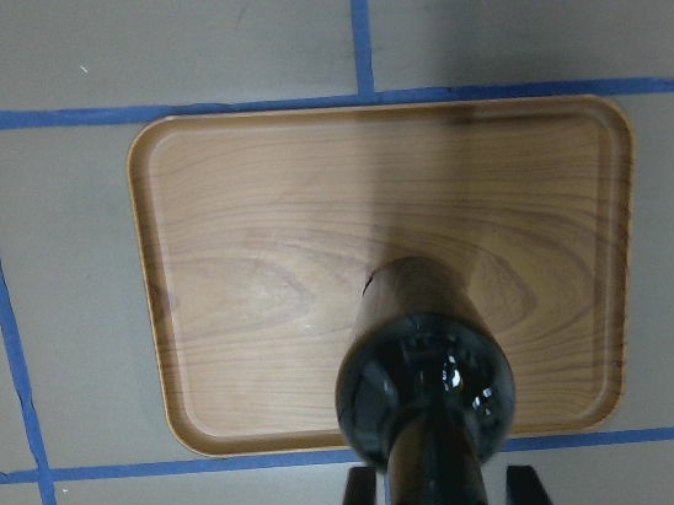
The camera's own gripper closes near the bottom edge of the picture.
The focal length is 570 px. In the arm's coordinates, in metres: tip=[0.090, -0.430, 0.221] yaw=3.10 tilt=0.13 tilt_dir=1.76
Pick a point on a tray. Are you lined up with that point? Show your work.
Tray: pixel (268, 211)
Spot straight below the gripper: (440, 500)
Gap right in the image ≈ -0.086 m
Gap up in the image ≈ 0.062 m
Image right, in the arm's axes = (cos(yaw), sin(yaw)) = (cos(3.10), sin(3.10)) = (-0.999, 0.042)
Image up, in the arm's axes = (-sin(yaw), cos(yaw)) = (-0.042, -0.999)
Move = gap right * image right + gap up * image up = -0.086 * (-0.999, 0.042) + 0.062 * (-0.042, -0.999) = (0.083, -0.066) m
Goal = tip + move = (0.090, -0.430) + (0.083, -0.066) = (0.173, -0.496) m
Length of the move = sqrt(0.083^2 + (-0.066)^2) = 0.106 m
Lined up (within 0.02 m)? 0.106 >= 0.02, so no
